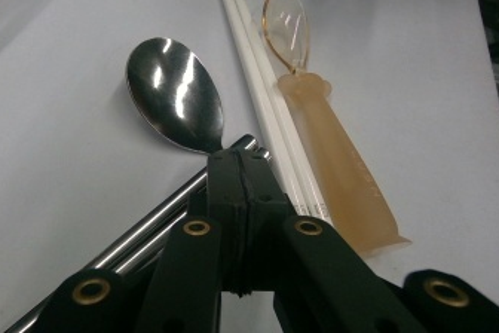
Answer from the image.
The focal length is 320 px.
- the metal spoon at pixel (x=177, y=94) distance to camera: 13.2 centimeters.
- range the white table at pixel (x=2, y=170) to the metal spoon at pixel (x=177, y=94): 7.3 centimeters.
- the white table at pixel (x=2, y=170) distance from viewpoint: 12.1 centimeters.
